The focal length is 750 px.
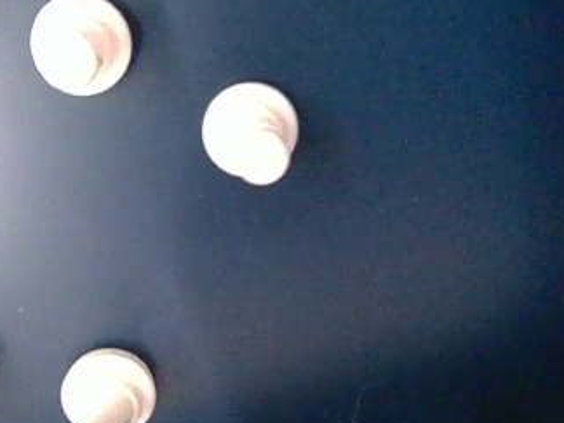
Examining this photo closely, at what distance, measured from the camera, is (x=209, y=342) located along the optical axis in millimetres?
142

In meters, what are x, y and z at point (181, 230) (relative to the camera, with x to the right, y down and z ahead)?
(-0.018, 0.004, 0.134)

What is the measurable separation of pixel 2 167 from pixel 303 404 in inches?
2.92

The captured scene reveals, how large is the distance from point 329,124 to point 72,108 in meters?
0.044

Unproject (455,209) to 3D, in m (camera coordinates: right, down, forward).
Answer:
(0.031, 0.000, 0.140)

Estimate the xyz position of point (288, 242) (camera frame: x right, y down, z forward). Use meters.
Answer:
(0.001, 0.006, 0.138)

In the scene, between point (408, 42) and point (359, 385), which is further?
point (359, 385)

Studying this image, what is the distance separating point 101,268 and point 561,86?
0.087 m

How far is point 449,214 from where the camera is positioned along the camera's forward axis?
0.140 meters

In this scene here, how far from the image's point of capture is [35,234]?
0.428ft

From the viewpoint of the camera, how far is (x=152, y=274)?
13.6 cm

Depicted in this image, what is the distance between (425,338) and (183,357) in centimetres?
4.7

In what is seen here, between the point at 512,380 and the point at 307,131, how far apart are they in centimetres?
6.7

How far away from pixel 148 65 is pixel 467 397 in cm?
9.1

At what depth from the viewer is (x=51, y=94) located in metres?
0.123

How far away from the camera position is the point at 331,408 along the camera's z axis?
15.1cm

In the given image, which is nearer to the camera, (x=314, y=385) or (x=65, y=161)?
(x=65, y=161)

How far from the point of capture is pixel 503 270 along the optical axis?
0.146m

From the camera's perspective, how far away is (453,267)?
14.4cm

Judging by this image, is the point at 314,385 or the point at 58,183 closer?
the point at 58,183

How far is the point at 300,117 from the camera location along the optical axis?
0.130 meters
